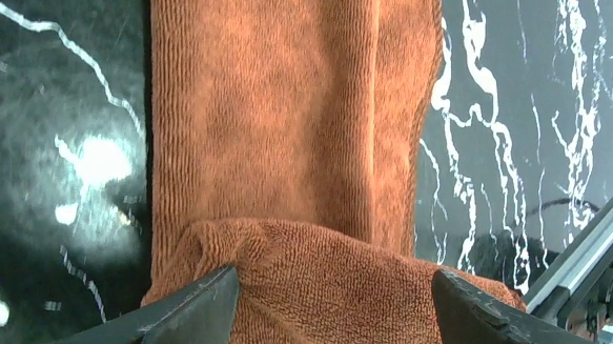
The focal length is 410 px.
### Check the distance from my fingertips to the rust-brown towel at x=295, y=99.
0.075m

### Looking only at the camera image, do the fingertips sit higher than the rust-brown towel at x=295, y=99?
no

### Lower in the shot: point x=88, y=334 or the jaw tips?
point x=88, y=334

